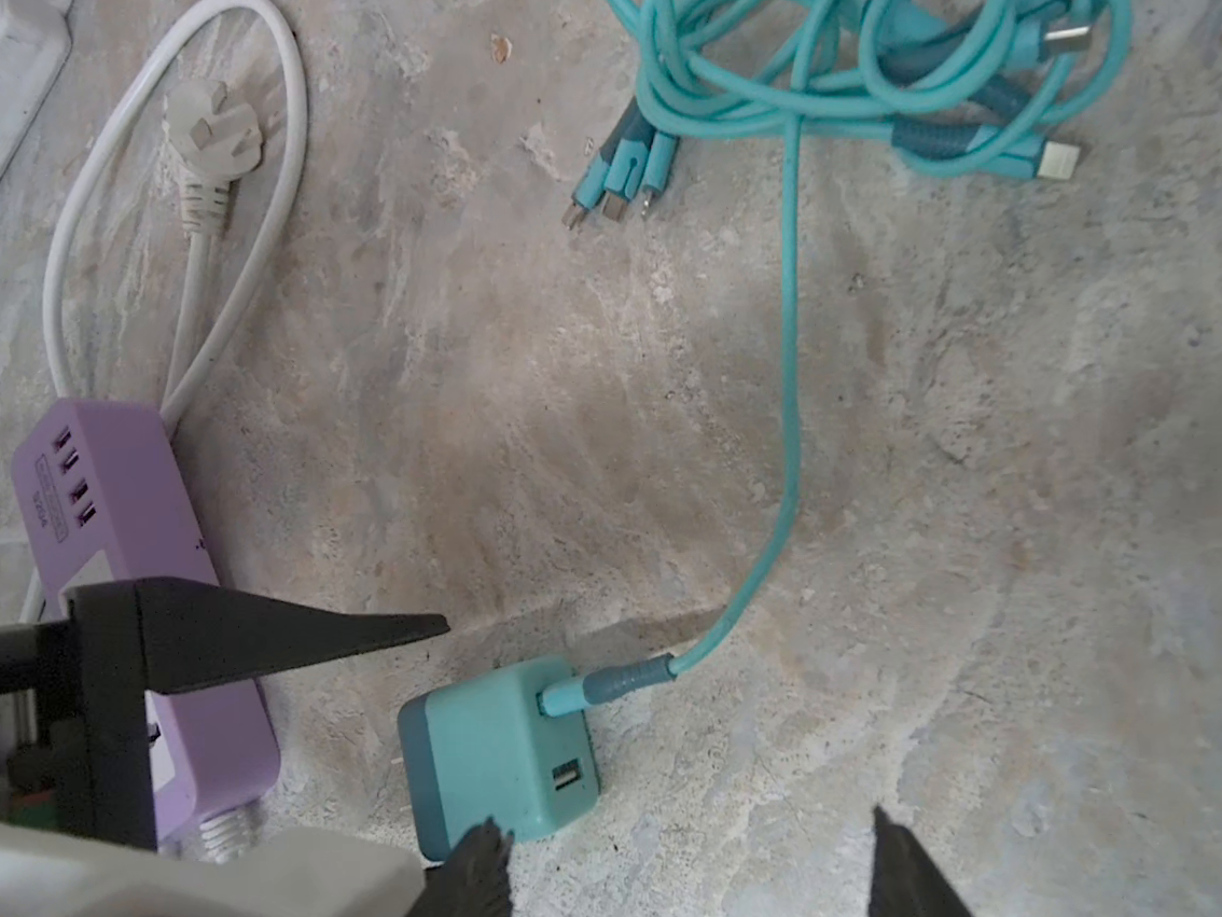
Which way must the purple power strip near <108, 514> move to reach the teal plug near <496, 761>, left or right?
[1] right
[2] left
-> 1
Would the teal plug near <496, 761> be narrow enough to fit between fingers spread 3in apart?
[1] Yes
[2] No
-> 1
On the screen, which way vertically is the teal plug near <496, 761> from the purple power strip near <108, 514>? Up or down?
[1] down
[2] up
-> 1
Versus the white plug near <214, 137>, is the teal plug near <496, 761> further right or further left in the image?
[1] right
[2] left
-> 1
